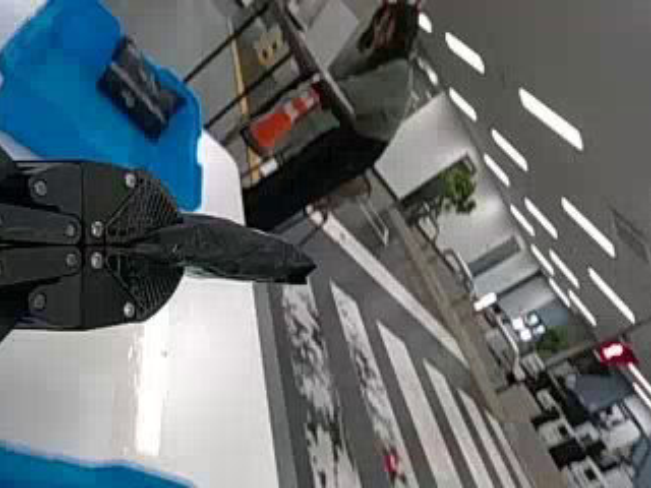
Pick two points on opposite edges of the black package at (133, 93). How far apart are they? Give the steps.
Physical span ≈ 7.1 cm
Opposite edges: (120, 107), (154, 74)
Apparent span = √((154 − 120)² + (107 − 74)²) = 47 px
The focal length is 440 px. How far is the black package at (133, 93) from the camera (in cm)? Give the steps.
Depth = focal length × physical span / apparent span = 440 × 7.1 / 47 = 66.5 cm
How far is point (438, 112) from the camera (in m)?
7.213
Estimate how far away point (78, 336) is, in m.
0.372
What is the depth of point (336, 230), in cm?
462.4
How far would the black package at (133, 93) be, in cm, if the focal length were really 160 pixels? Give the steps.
Depth = focal length × physical span / apparent span = 160 × 7.1 / 47 = 24.2 cm
